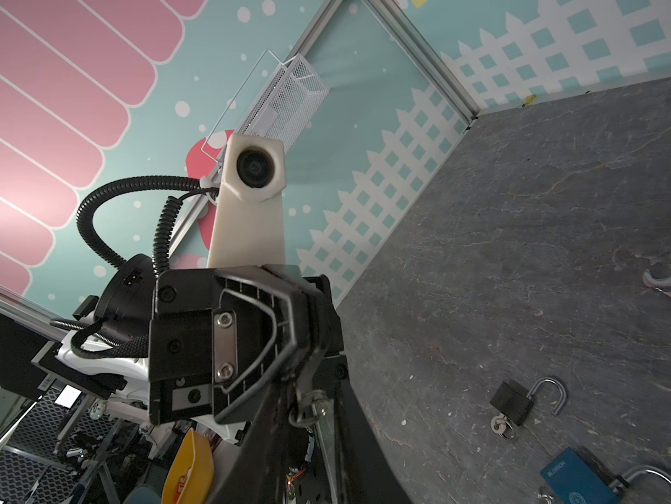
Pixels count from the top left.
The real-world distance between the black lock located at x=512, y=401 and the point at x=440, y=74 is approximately 0.680 m.
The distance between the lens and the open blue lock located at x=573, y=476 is 0.260 m.
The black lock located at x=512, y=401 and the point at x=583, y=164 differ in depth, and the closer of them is the black lock located at x=512, y=401.
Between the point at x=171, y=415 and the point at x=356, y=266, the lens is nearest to the point at x=171, y=415.
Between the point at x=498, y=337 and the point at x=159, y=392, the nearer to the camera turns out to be the point at x=159, y=392.
